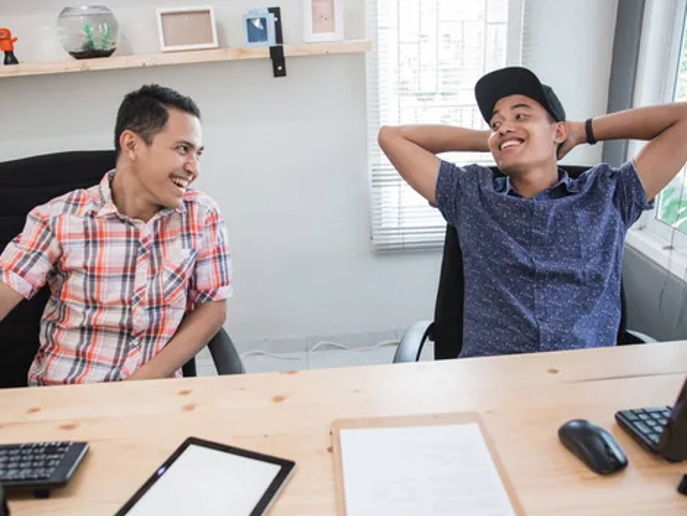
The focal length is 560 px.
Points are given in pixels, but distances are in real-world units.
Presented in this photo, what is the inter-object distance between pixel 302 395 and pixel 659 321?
1622mm

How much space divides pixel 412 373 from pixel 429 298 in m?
1.70

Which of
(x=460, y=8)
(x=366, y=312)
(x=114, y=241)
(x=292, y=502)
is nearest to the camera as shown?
(x=292, y=502)

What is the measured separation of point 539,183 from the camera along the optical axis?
5.03 ft

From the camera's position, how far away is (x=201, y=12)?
217cm

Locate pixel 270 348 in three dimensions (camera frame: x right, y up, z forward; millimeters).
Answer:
(-359, -442, 2725)

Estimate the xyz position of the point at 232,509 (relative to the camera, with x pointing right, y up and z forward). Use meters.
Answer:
(-0.15, -0.33, 0.73)

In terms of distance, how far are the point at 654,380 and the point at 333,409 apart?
1.90ft

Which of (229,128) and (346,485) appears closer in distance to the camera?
(346,485)

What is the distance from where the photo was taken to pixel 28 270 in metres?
1.29

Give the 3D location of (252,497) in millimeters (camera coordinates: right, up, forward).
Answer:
(-123, -325, 749)

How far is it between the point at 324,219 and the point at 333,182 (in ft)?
0.57

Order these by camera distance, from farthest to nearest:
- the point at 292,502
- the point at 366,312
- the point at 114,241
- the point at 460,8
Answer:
the point at 366,312 → the point at 460,8 → the point at 114,241 → the point at 292,502

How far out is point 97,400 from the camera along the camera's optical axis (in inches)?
38.9

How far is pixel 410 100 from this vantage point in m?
2.42

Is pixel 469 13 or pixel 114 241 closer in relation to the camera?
pixel 114 241

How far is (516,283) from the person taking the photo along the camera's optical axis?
1.43m

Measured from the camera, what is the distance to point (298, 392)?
1.01 m

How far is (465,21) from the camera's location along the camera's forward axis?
2333 millimetres

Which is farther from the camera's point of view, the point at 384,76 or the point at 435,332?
the point at 384,76

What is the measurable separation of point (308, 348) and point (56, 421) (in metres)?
1.84

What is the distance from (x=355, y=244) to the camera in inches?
103

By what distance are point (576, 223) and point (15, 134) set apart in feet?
7.24
